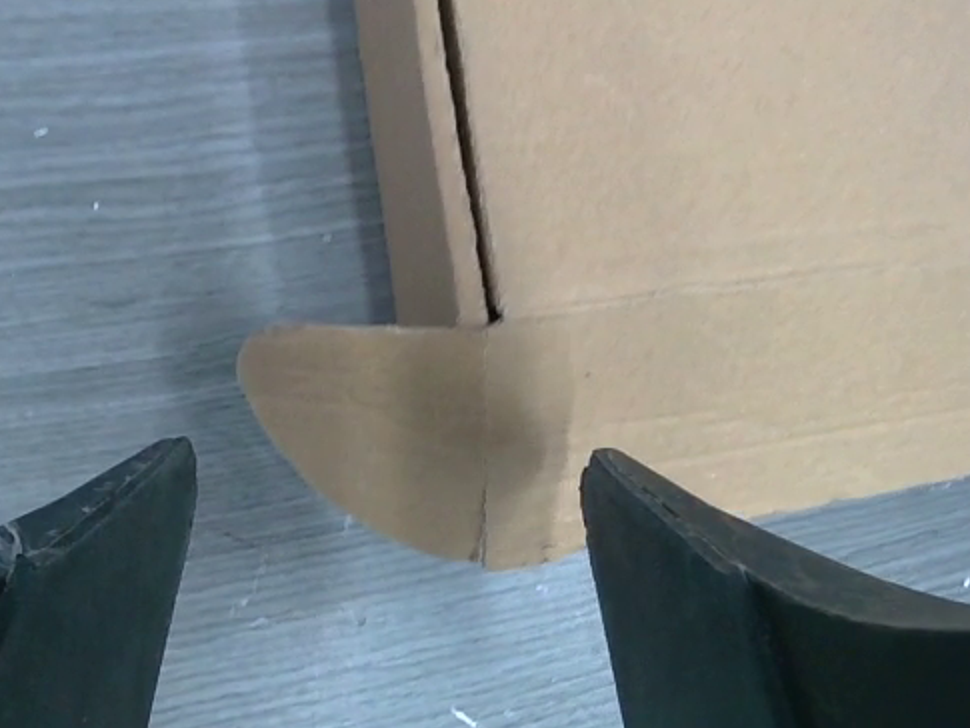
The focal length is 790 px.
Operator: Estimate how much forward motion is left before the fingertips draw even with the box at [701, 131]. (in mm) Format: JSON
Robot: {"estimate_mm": 60}
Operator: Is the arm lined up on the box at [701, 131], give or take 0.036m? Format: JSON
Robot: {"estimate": false}
